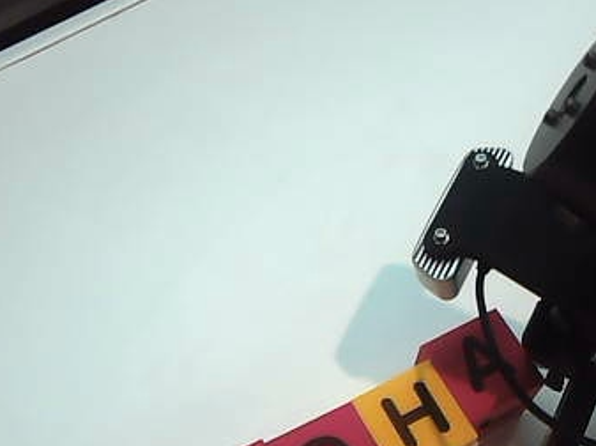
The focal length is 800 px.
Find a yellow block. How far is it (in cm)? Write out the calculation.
Position in the image: (412, 416)
Edges: (380, 445), (457, 403)
Span in the image = √((457 − 380)² + (445 − 403)²) = 88 px
Real span ≈ 4.8 cm
Distance = focal length × real span / span in the image = 800 × 4.8 / 88 = 43.6 cm
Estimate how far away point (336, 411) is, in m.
0.42
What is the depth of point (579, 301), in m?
0.35
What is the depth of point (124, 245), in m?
0.51
